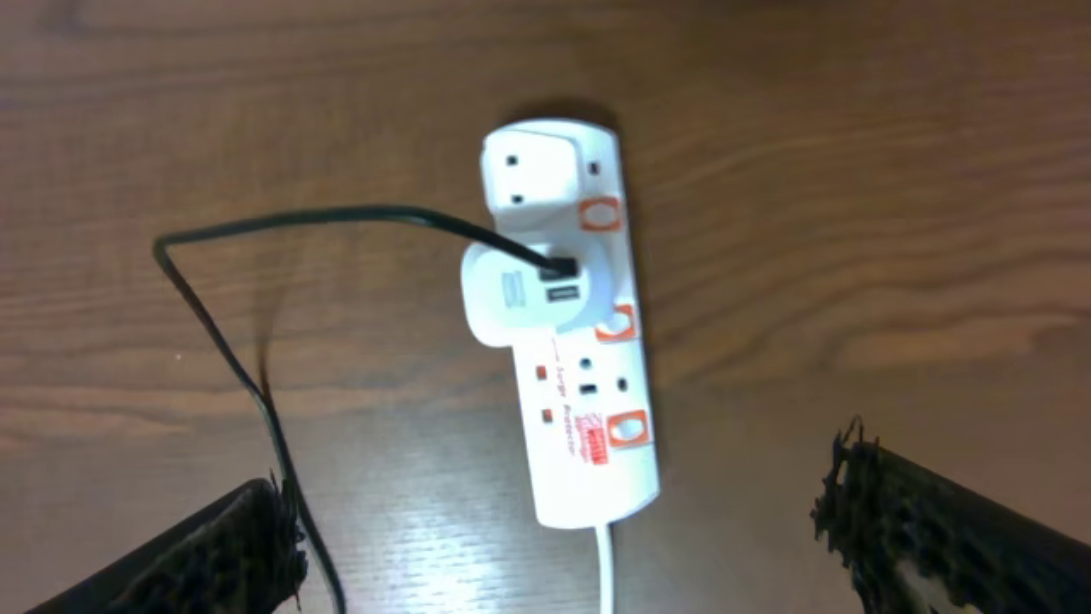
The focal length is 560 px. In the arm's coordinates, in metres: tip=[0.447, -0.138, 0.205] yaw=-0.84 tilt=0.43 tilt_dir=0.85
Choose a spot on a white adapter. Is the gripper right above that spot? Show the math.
White adapter: pixel (563, 318)
Going straight down, the gripper lands at: (562, 371)
Offset right in the image: about 0.001 m
Offset up in the image: about 0.029 m
Image right, in the arm's axes = (cos(yaw), sin(yaw)) = (cos(-0.84), sin(-0.84)) = (0.667, -0.745)
Image up, in the arm's axes = (-sin(yaw), cos(yaw)) = (0.745, 0.667)
Move = offset right * image right + offset up * image up = 0.001 * (0.667, -0.745) + 0.029 * (0.745, 0.667) = (0.022, 0.019) m
Goal = tip + move = (0.447, -0.138) + (0.022, 0.019) = (0.469, -0.119) m
Length of the move = sqrt(0.022^2 + 0.019^2) = 0.029 m
Lined up (within 0.02 m)? 0.029 >= 0.02, so no
